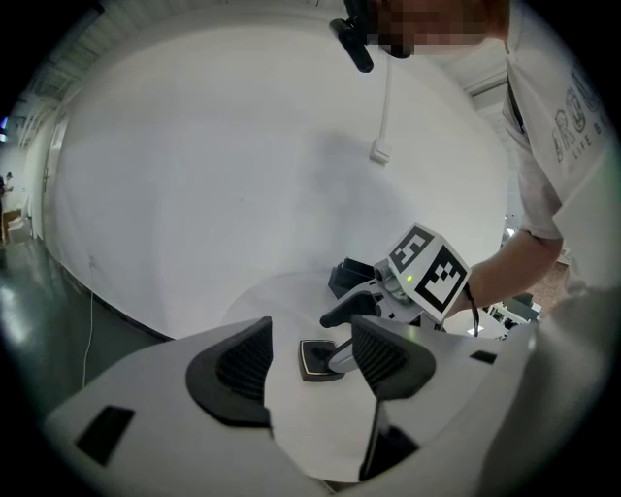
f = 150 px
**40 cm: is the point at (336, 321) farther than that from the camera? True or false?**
False

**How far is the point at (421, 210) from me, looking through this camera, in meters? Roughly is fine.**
Depth: 0.66 m.

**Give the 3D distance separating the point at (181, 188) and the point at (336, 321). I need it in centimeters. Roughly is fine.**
75 cm

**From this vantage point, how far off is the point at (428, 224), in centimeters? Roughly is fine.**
The camera is 68 cm from the point at (428, 224).

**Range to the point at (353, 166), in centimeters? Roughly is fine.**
About 57 cm from the camera.

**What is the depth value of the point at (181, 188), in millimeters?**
Somewhere near 484 mm.

